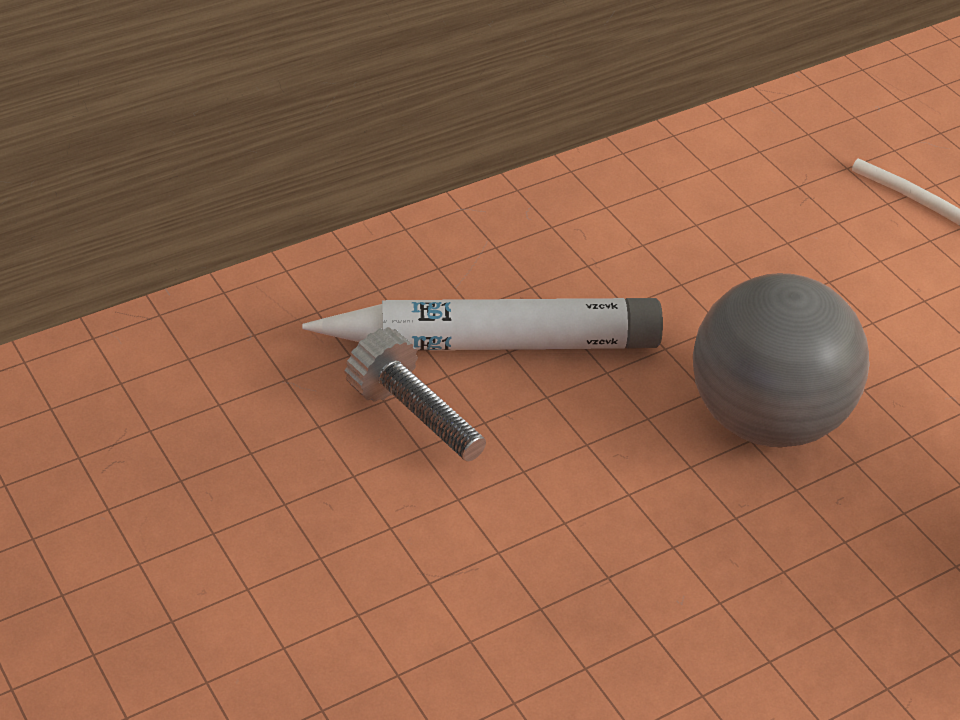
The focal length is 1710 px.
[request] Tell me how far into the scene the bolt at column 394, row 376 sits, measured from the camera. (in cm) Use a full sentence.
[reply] Looking through the camera, the bolt at column 394, row 376 is about 56.1 cm away.
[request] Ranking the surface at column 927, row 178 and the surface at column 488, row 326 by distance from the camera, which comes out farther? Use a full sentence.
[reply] Given the surface at column 927, row 178 and the surface at column 488, row 326, the farther one from the lens is the surface at column 927, row 178.
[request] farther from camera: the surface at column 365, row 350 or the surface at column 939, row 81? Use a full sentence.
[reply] When the surface at column 365, row 350 and the surface at column 939, row 81 are compared by camera distance, the farther is the surface at column 939, row 81.
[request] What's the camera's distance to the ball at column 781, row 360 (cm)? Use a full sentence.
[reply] The picture puts the ball at column 781, row 360 at a depth of 52.9 cm.
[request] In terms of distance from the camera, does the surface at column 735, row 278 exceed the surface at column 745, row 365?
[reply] yes
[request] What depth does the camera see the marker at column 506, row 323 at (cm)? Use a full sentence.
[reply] The marker at column 506, row 323 lies at roughly 58.3 cm from the camera.
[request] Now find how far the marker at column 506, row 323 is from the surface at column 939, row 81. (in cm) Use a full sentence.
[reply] The distance of the surface at column 939, row 81 from the marker at column 506, row 323 is about 25.4 cm.
